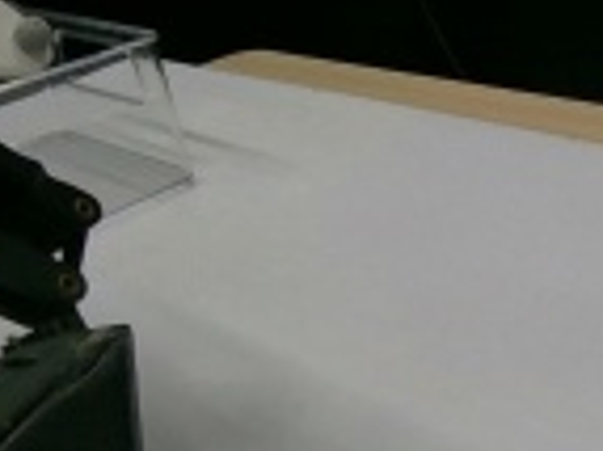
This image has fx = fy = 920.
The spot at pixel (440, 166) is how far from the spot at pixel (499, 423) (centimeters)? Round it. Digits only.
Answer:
21
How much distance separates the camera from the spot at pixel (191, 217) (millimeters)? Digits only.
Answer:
465
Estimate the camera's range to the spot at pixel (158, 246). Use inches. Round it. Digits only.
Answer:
17
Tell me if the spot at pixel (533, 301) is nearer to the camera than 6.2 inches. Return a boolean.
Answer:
false
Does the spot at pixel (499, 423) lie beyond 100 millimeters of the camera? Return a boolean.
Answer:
true
